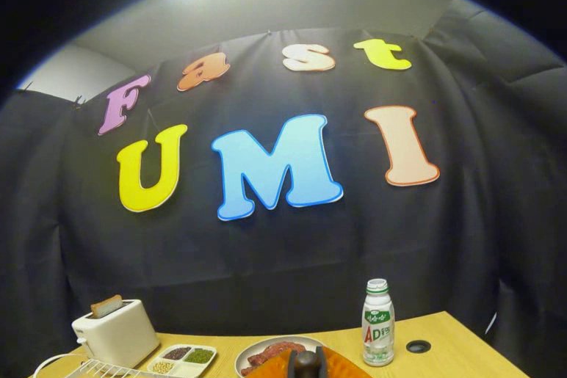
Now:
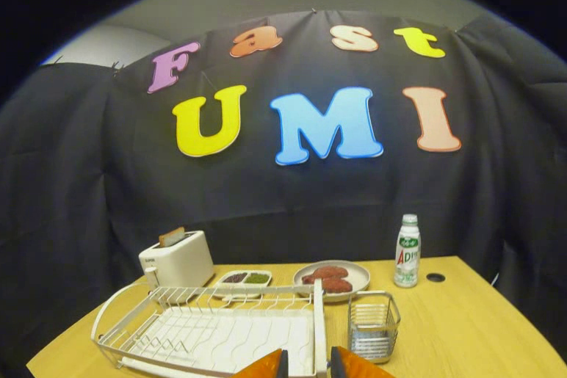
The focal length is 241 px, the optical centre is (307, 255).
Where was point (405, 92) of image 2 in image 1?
[368, 114]
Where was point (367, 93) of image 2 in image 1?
[321, 121]
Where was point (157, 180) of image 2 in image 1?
[103, 236]
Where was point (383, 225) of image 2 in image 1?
[350, 287]
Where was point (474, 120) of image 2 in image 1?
[452, 140]
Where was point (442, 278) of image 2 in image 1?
[426, 346]
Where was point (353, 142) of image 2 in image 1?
[306, 186]
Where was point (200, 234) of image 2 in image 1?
[136, 303]
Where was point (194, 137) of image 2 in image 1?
[134, 189]
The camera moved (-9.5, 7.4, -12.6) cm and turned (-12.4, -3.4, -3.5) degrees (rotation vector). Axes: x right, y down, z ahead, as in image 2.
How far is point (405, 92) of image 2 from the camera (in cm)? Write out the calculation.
Same point in image 1: (368, 114)
Lens distortion: too large to triangulate
Depth ≈ 54.8 cm
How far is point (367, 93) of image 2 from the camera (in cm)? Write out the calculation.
Same point in image 1: (321, 121)
Lens distortion: too large to triangulate
Depth ≈ 57.3 cm
